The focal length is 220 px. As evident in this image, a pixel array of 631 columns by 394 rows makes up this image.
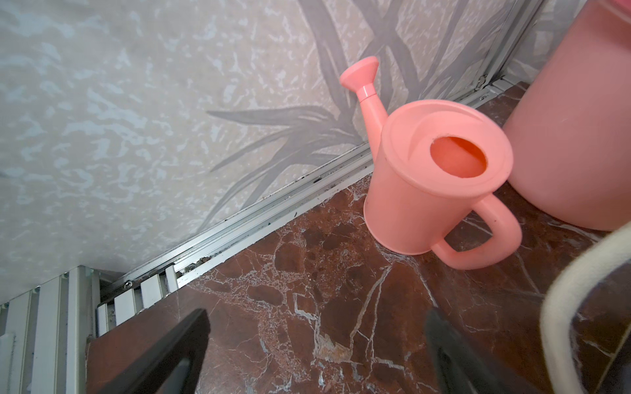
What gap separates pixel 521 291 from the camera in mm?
221

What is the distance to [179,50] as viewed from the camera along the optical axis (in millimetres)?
177

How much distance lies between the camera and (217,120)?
231mm

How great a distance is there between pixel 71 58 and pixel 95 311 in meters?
0.250

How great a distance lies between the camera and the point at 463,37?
0.346m

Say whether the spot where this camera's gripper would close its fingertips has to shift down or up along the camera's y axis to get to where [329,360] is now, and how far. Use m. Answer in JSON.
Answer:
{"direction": "down", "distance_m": 0.091}

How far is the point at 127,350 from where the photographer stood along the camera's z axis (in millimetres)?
217

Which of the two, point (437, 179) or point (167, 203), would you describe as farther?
point (167, 203)

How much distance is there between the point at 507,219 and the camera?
5.95 inches

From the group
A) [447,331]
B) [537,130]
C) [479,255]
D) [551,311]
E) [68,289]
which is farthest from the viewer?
[68,289]

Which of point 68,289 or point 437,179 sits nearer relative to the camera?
point 437,179

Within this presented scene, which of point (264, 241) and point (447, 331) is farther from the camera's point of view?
point (264, 241)

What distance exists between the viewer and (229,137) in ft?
0.826

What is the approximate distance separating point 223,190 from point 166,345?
0.245 m

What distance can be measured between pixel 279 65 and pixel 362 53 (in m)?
0.112

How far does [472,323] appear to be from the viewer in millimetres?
209

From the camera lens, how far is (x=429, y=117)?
0.176 metres

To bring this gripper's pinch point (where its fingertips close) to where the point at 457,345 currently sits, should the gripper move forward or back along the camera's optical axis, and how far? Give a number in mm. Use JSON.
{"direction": "back", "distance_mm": 22}

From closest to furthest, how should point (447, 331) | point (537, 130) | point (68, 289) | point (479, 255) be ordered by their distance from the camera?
point (447, 331) → point (479, 255) → point (537, 130) → point (68, 289)

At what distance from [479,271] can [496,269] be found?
18 mm

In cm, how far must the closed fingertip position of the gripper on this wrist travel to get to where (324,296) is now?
14.3

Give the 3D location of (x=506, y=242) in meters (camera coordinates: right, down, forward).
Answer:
(0.135, 0.031, 0.154)

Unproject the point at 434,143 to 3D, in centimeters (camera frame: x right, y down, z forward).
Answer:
(9.5, -3.8, 17.5)

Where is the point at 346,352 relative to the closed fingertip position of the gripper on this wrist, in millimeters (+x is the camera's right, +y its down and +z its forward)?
(30, 86, 109)

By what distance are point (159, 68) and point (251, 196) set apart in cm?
18.9

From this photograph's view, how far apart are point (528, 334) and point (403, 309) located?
4.39 inches

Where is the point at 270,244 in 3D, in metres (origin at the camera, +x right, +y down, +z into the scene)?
(-0.052, 0.055, 0.262)
